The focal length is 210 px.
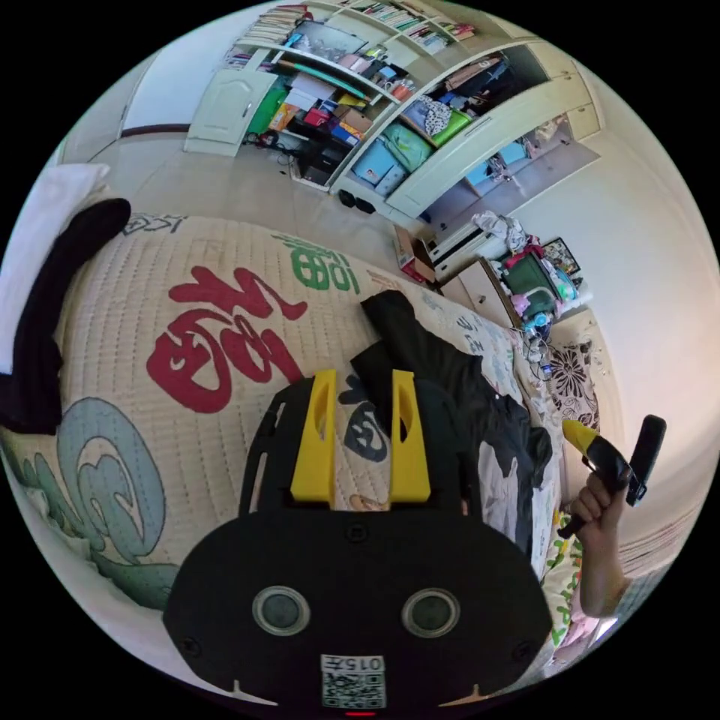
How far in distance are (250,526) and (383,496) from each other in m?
0.158

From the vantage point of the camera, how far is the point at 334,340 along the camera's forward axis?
0.215m

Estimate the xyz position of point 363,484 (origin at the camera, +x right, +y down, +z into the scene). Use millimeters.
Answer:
(0, 104, 171)

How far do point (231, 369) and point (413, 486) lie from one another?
146 mm

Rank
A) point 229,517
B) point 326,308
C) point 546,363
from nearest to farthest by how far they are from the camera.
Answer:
point 229,517 < point 326,308 < point 546,363

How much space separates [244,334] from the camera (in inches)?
6.16

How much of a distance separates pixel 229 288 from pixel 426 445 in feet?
0.658

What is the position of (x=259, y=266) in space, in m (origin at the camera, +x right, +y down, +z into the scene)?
(-0.111, -0.107, 0.192)

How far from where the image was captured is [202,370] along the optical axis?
126 mm

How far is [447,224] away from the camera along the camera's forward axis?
73.33 inches

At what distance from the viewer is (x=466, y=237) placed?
128.1cm

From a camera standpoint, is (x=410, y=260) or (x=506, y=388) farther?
(x=410, y=260)

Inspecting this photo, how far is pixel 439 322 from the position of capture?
40.4 cm

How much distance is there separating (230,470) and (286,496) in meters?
0.090

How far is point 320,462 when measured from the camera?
71mm

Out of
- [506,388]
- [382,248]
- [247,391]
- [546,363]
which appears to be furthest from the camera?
[382,248]

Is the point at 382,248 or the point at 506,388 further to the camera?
the point at 382,248

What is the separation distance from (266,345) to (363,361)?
9.7 cm

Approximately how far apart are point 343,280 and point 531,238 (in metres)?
1.678

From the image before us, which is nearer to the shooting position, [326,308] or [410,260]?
[326,308]

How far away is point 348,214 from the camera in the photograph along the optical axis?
1.274 meters

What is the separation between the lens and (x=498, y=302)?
112.6 centimetres

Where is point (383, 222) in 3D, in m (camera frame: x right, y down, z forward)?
(0.174, -1.273, 1.578)
